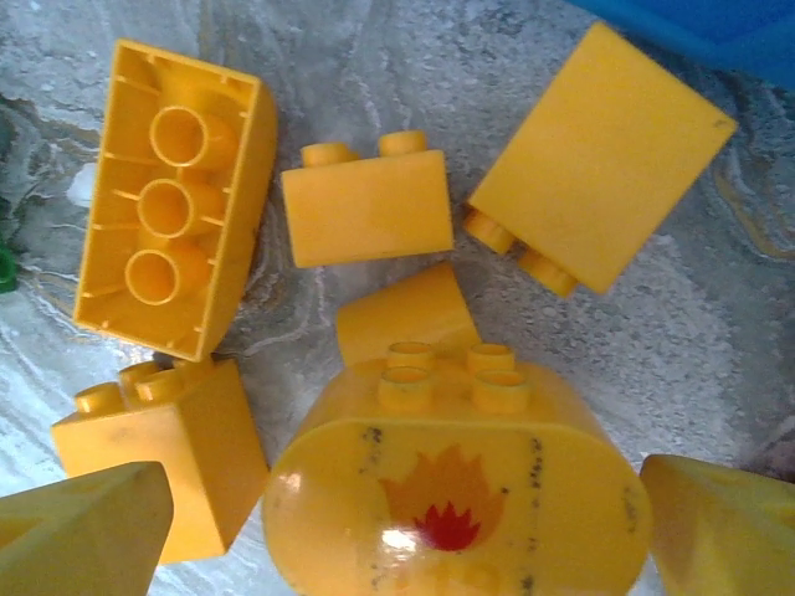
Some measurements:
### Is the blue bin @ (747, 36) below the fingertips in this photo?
No.

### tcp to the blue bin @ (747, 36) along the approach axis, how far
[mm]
24 millimeters.

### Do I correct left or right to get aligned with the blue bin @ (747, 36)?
Right.

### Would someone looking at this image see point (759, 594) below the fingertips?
Yes.

